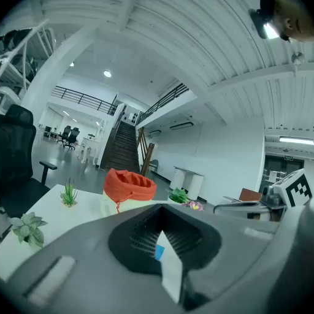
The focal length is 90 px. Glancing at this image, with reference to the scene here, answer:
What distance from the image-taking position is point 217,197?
6.358 ft

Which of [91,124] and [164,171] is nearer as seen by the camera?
[164,171]

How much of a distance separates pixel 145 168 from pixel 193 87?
2568 mm

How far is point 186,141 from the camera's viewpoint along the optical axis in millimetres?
3289

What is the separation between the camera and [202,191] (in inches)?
91.40

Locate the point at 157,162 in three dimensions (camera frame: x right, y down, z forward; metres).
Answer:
(0.014, 0.242, 4.263)

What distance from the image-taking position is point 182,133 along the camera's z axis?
11.703 feet

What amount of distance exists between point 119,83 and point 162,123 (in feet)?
12.514

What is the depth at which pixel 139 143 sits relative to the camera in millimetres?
4565

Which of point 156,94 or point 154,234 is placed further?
point 156,94

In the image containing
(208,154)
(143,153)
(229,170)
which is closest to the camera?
(229,170)

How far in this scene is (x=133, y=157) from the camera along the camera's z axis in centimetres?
361.8

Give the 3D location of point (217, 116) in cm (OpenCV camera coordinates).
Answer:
(178.3, -120.4, 232.1)

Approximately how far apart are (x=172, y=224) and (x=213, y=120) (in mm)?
3291

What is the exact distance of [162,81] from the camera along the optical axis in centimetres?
398.2

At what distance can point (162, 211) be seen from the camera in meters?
0.097

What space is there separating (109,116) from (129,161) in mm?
3609

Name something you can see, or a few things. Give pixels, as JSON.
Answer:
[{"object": "blue block", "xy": [157, 251]}, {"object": "container", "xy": [129, 183]}]
